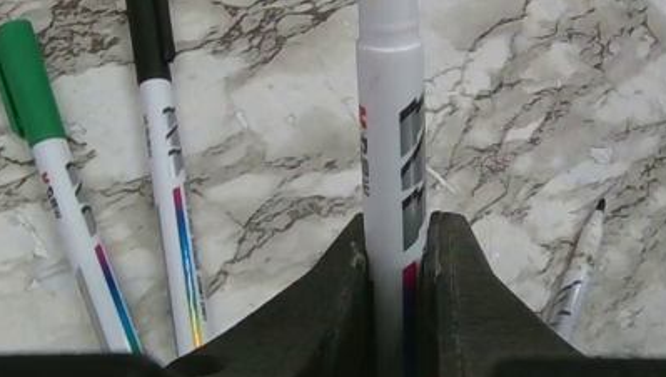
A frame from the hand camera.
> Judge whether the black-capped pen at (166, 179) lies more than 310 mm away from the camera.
No.
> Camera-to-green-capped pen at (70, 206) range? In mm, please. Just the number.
225
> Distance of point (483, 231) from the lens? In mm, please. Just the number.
266
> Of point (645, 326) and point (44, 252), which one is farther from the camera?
point (645, 326)
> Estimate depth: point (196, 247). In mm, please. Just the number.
240
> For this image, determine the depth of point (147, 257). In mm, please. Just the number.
236
